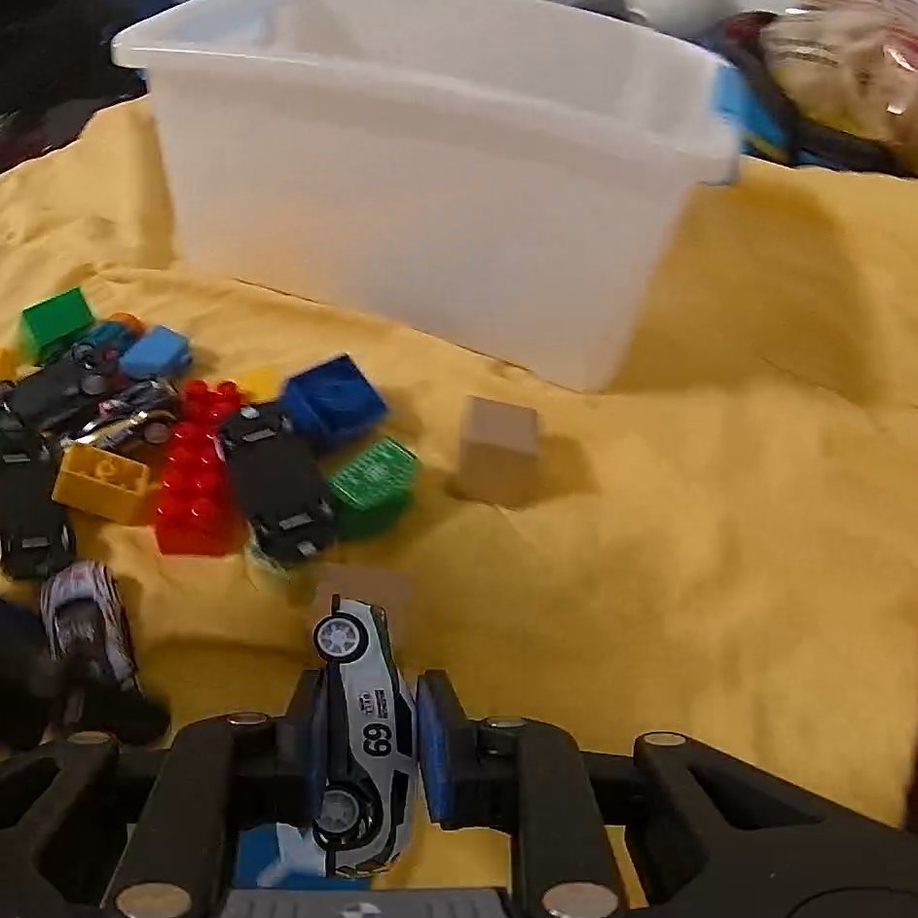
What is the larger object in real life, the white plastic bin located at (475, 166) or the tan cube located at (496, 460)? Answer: white plastic bin
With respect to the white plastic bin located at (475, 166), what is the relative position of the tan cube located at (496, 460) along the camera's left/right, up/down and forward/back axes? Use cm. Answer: right: 0.6, down: 10.9, forward: 1.0
